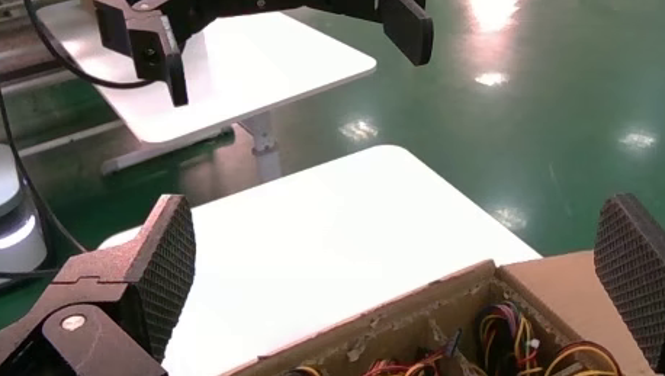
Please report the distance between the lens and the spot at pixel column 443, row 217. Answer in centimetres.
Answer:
102.9 centimetres
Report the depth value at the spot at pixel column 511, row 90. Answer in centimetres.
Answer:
271.4 centimetres
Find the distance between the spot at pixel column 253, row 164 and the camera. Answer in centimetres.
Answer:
242.6 centimetres
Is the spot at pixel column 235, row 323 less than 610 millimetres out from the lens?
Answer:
no
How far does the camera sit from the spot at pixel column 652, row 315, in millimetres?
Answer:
118 millimetres
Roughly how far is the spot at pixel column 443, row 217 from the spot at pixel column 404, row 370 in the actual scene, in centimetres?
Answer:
61.1 centimetres
